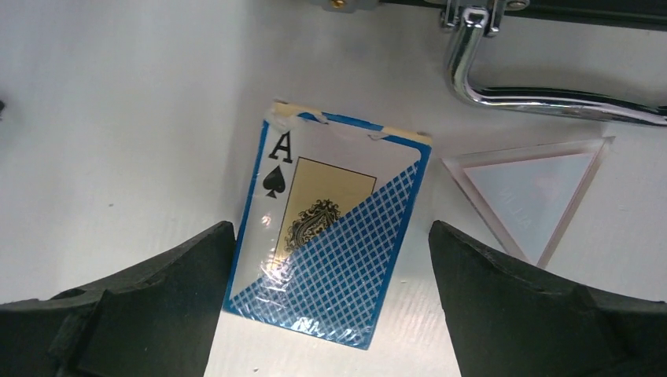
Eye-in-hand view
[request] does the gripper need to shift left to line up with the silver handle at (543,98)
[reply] no
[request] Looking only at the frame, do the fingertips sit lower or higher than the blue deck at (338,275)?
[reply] The fingertips are higher in the frame.
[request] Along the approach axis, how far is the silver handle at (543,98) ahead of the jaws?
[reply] The gripper's remaining advance to be level with the silver handle at (543,98) is 0.035 meters.
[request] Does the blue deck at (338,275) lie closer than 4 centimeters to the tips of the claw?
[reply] yes
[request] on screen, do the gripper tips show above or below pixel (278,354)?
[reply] In the picture, the gripper tips are above pixel (278,354).
